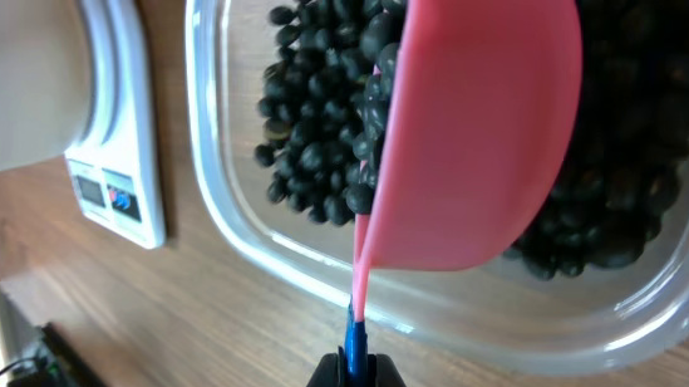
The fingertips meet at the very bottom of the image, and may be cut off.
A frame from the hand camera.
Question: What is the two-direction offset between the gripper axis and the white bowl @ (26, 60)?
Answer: Left: 0.196 m, then up: 0.061 m.

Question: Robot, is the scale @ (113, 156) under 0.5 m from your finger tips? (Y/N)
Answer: Y.

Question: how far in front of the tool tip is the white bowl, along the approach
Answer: 0.182 m.

